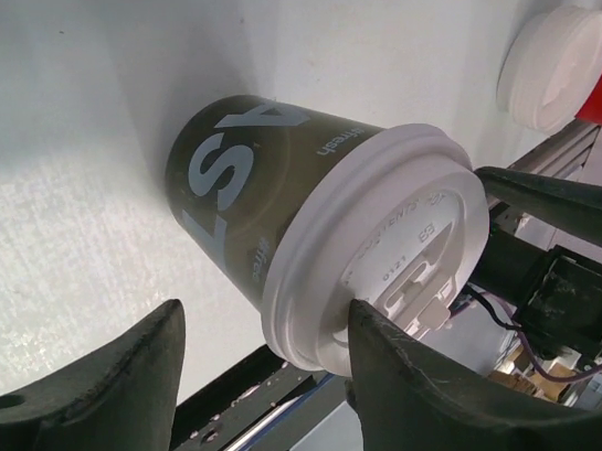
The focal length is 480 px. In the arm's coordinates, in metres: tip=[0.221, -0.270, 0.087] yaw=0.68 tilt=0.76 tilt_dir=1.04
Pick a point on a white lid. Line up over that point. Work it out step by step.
White lid: at (386, 236)
Spot straight below the gripper: (264, 308)
Offset right in the picture ≈ 0.025 m
Offset up in the picture ≈ 0.028 m
Picture right, in the arm's axes = (cos(yaw), sin(yaw)) = (cos(0.68), sin(0.68)) = (0.778, 0.629)
Picture up, in the arm's axes = (-sin(yaw), cos(yaw)) = (-0.629, 0.778)
Move = offset right × picture right + offset up × picture up = 0.025 × (0.778, 0.629) + 0.028 × (-0.629, 0.778) = (0.002, 0.038) m
New position = tip + move = (0.221, -0.270) + (0.002, 0.038) = (0.223, -0.232) m
Length of the move = √(0.002² + 0.038²) = 0.038 m
Already lined up (within 0.02 m)? 0.038 ≥ 0.02, so no
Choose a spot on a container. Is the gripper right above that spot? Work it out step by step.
Container: at (330, 206)
Spot straight below the gripper: (264, 308)
Offset right in the picture ≈ 0.012 m
Offset up in the picture ≈ 0.038 m
Picture right, in the arm's axes = (cos(yaw), sin(yaw)) = (cos(0.68), sin(0.68)) = (0.778, 0.629)
Picture up, in the arm's axes = (-sin(yaw), cos(yaw)) = (-0.629, 0.778)
Move = offset right × picture right + offset up × picture up = 0.012 × (0.778, 0.629) + 0.038 × (-0.629, 0.778) = (-0.015, 0.037) m
New position = tip + move = (0.221, -0.270) + (-0.015, 0.037) = (0.206, -0.233) m
Length of the move = √((-0.015)² + 0.037²) = 0.040 m
Lined up (within 0.02 m)? 0.040 ≥ 0.02, so no
